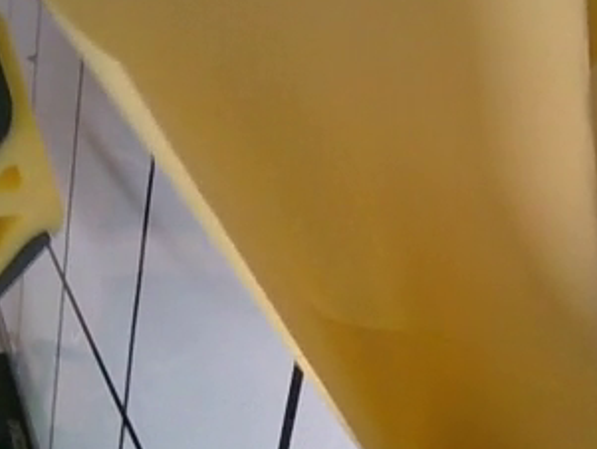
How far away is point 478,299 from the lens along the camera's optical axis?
0.085 meters

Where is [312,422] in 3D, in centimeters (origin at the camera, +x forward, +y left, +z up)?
(14.0, -0.3, -3.5)

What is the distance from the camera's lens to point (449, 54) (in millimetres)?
85

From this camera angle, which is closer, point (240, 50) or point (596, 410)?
point (596, 410)

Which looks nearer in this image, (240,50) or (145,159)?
(240,50)

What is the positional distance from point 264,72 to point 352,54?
1.1 cm

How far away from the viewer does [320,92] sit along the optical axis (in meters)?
0.093

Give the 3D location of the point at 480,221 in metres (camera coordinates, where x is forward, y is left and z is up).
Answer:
(0.084, -0.020, 0.000)

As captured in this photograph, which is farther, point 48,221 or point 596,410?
point 48,221

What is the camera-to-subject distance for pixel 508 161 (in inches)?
3.16

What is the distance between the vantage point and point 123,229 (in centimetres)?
25.4

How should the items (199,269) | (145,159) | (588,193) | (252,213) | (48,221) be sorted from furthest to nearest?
(145,159)
(199,269)
(48,221)
(252,213)
(588,193)

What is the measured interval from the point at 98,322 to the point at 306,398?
0.158 meters

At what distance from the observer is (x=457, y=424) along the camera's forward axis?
0.290 ft

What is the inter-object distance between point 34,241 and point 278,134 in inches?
1.98

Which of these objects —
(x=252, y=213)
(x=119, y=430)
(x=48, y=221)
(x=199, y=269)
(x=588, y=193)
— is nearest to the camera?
(x=588, y=193)

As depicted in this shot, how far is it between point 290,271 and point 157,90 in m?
0.027

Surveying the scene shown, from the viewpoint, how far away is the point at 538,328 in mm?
79

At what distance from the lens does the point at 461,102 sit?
8.4 centimetres

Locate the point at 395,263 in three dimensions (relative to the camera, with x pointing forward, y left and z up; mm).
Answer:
(92, -12, -5)

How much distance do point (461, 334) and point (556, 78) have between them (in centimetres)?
3.0

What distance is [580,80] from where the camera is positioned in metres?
0.073
